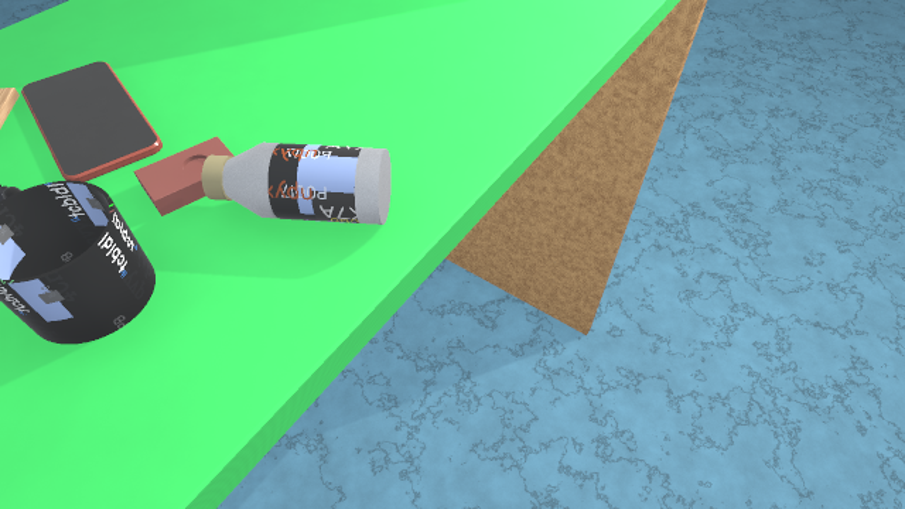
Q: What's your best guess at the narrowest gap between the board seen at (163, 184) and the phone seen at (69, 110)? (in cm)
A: 2.8 cm.
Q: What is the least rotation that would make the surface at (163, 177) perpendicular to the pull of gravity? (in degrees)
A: 0 deg.
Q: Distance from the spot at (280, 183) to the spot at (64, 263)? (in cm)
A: 15.1 cm.
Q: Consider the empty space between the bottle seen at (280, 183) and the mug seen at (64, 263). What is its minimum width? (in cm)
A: 5.0 cm.
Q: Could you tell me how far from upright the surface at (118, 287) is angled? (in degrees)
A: 1 deg.
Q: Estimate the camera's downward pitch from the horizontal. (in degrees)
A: 50 deg.
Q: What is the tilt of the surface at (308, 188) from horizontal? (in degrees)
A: 55 deg.
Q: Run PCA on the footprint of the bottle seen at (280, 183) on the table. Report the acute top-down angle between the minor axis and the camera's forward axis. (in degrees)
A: 4 deg.
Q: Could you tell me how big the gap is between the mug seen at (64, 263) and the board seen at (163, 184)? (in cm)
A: 3.3 cm.
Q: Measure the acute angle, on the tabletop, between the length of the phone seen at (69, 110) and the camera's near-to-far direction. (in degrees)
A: 38 deg.
